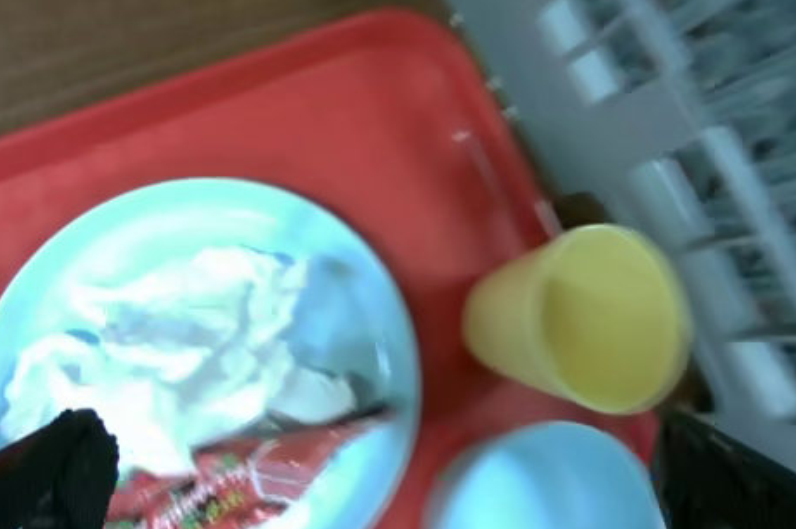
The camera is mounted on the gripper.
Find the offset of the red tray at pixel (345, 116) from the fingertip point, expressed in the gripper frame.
left by 2.0 centimetres, up by 0.1 centimetres and forward by 22.1 centimetres
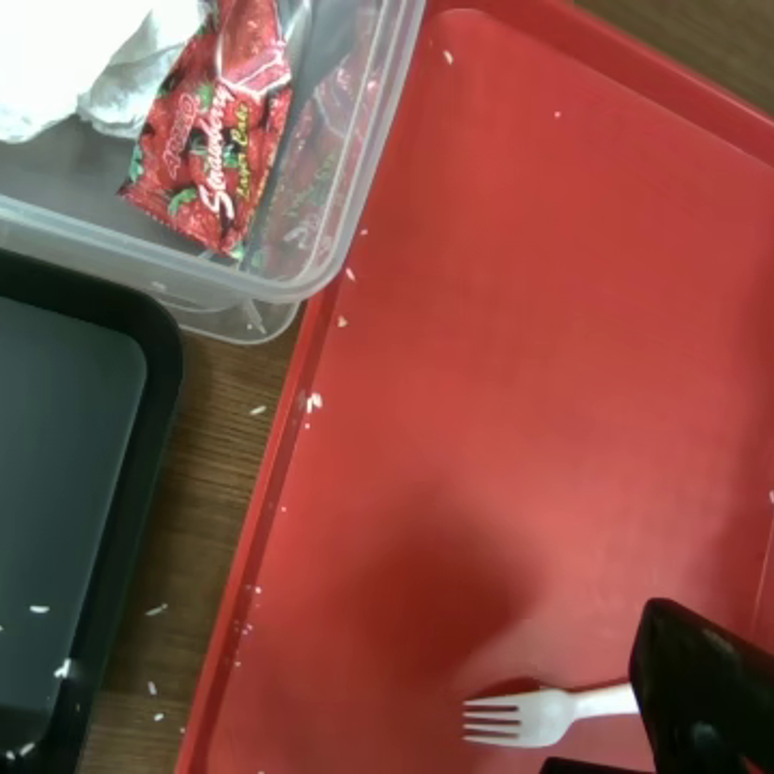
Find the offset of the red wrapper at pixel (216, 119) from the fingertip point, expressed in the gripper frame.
left by 3.3 centimetres, up by 4.7 centimetres and forward by 22.0 centimetres
